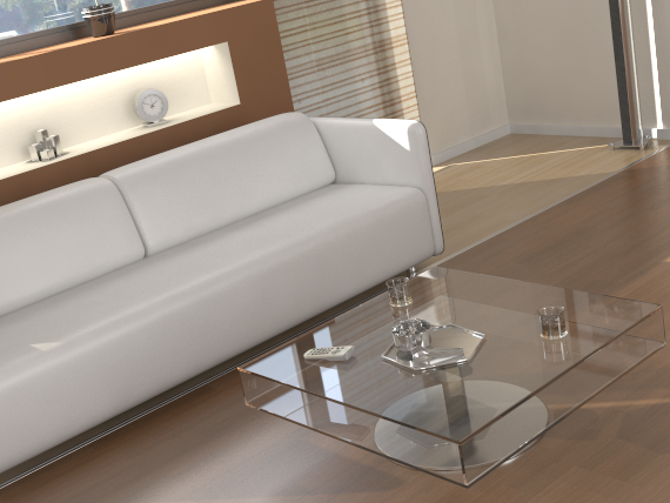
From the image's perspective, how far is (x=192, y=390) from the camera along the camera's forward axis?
3.80 metres

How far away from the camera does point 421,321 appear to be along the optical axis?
3.09 m

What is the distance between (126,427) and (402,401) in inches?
49.5

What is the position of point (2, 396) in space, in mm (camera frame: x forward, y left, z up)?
(3260, 1036, -453)

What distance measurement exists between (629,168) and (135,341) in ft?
10.0

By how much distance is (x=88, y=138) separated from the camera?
4944mm

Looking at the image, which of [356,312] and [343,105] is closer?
[356,312]

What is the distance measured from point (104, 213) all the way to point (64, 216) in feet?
0.54

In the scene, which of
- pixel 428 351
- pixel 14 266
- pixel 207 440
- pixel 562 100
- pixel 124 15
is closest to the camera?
pixel 428 351

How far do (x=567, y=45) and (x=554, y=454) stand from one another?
381 centimetres

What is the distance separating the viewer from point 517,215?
5076 millimetres

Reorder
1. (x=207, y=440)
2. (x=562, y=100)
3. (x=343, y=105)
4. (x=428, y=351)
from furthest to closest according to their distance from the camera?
(x=562, y=100), (x=343, y=105), (x=207, y=440), (x=428, y=351)

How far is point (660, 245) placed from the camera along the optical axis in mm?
4353

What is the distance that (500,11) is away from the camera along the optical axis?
6494 millimetres

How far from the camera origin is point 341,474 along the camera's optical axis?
3.05m

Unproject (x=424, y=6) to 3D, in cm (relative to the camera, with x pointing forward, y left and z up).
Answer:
(612, -53, 145)

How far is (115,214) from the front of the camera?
4.14 metres

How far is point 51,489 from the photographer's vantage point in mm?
3283

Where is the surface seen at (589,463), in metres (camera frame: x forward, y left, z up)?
(2.87, -0.70, -0.58)

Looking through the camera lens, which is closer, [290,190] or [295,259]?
[295,259]

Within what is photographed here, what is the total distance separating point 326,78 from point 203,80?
27.8 inches

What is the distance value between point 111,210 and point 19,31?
1191 millimetres

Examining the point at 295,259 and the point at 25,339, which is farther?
the point at 295,259
